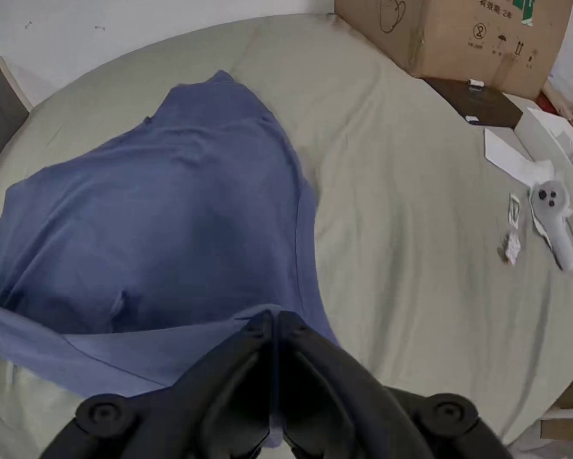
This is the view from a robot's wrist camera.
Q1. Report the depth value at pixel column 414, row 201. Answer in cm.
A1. 24.6

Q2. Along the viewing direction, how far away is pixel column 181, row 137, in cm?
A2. 31.8

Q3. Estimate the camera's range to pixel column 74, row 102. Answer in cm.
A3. 49.0

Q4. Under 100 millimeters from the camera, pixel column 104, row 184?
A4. No

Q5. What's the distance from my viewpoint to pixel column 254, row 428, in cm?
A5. 7.4

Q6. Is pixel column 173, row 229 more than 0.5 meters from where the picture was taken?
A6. No

